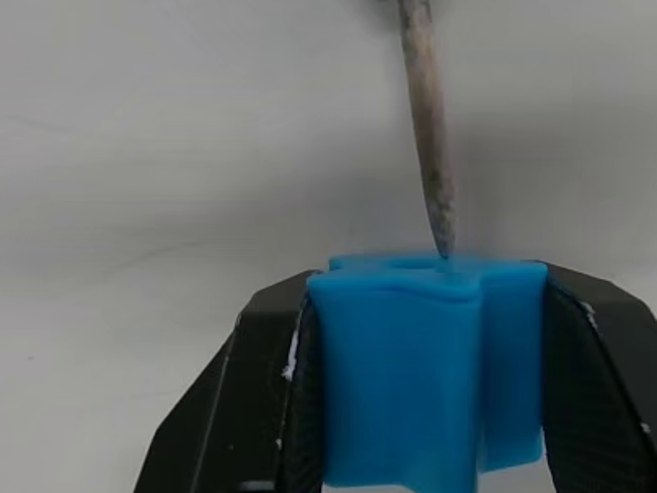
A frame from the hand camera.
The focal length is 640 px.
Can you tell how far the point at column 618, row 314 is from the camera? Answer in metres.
0.071 m, roughly.
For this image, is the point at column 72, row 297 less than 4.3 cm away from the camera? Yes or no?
No
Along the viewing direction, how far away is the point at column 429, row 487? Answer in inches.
Approximately 3.2 in.
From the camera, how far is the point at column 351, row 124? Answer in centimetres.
Roughly 10.0 cm from the viewpoint.
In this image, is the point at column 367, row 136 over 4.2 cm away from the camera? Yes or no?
Yes
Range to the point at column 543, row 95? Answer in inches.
Its depth is about 3.8 in.
